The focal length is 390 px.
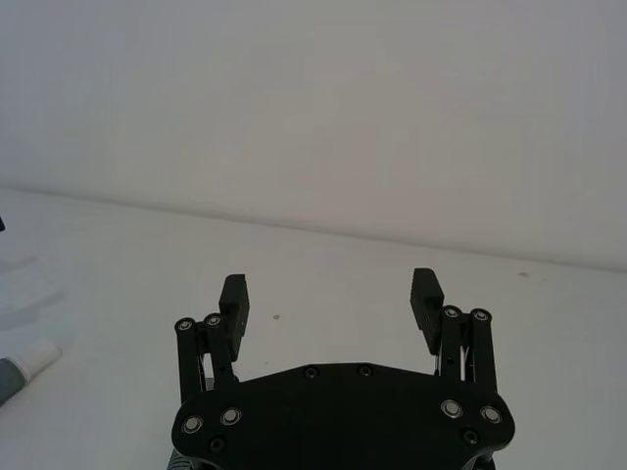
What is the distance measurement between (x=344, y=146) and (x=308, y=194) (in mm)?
75

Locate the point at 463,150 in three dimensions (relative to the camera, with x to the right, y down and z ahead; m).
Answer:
(0.146, -0.083, 0.376)

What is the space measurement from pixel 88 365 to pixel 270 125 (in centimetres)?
28.2

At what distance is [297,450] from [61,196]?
586 mm

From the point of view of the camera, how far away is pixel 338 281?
37.5cm

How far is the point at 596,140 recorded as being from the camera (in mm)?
341

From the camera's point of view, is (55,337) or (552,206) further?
(552,206)

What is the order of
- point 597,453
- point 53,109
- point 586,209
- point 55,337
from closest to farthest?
1. point 597,453
2. point 55,337
3. point 586,209
4. point 53,109

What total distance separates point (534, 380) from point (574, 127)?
0.222 meters

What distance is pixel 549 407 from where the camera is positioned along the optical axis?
0.269 metres

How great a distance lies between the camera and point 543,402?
0.893 feet

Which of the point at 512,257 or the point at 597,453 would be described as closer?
the point at 597,453

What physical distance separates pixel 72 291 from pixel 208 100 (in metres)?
0.239

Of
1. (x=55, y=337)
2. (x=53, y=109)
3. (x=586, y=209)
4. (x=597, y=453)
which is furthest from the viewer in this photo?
(x=53, y=109)

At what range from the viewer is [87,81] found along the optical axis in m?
0.460

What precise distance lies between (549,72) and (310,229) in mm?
286

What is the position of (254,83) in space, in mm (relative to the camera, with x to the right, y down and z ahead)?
(-64, -157, 399)

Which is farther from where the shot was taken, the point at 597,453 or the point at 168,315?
the point at 168,315

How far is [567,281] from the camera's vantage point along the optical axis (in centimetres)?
38.6

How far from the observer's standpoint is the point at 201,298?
1.143 feet

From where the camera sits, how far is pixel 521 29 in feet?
1.032

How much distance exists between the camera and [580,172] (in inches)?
14.09

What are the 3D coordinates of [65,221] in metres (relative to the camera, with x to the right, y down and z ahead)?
(-0.308, -0.016, 0.470)
